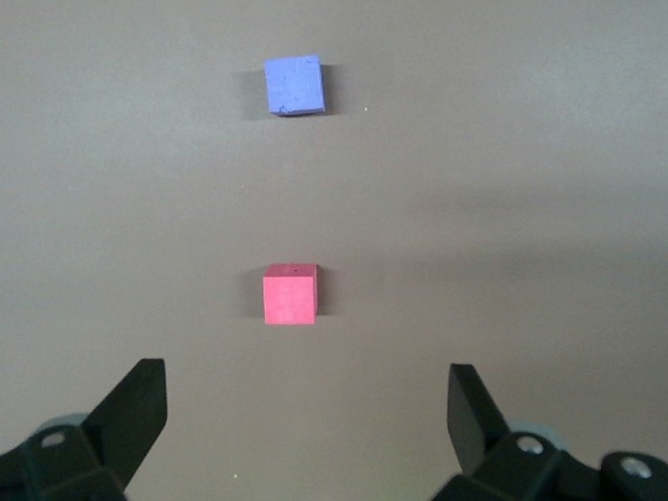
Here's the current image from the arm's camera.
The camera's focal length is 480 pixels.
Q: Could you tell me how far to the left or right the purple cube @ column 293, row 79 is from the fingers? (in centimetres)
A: 4.0 left
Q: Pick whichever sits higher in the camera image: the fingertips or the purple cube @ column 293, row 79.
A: The purple cube @ column 293, row 79.
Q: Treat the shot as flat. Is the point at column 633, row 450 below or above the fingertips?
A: Below.
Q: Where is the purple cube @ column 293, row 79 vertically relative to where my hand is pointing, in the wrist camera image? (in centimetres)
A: 17.4 up
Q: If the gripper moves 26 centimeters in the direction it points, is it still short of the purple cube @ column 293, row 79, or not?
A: Yep.
